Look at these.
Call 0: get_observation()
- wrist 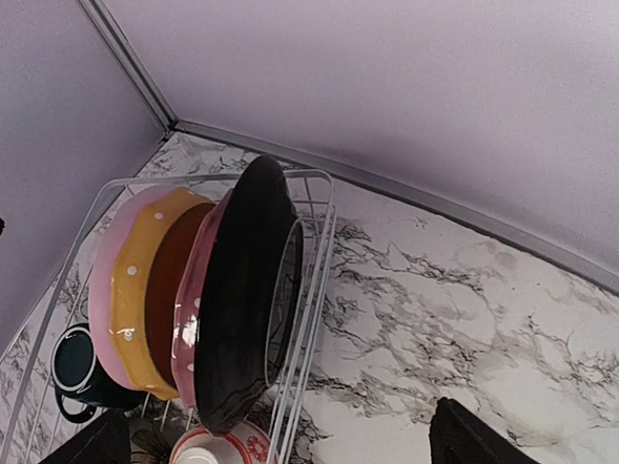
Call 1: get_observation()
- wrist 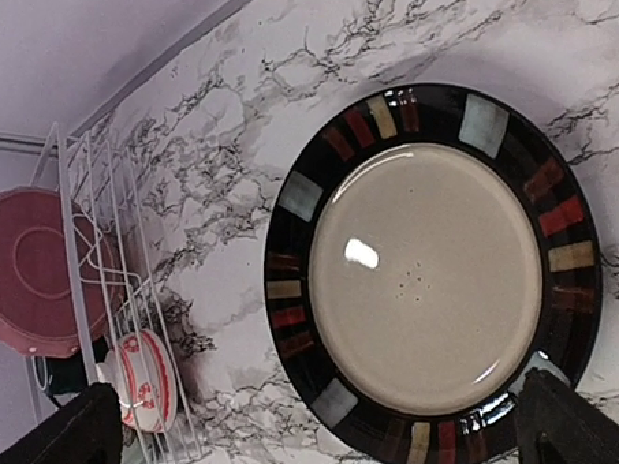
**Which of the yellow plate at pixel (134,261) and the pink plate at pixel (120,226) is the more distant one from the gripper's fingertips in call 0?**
The pink plate

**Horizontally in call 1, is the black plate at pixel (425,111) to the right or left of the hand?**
Right

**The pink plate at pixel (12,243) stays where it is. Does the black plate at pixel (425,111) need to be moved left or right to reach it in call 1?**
Left

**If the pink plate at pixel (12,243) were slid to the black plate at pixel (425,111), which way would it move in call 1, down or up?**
Up

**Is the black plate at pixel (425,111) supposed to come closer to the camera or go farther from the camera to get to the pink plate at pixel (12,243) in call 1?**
Farther

